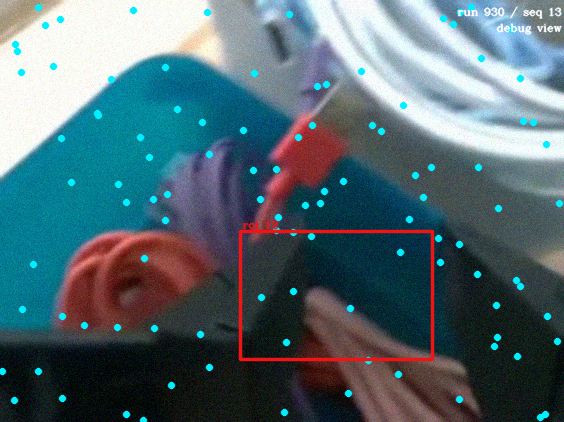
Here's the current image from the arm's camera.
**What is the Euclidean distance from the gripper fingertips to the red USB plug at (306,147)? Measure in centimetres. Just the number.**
4

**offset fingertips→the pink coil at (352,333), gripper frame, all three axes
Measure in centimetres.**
left by 0, down by 5 and forward by 3

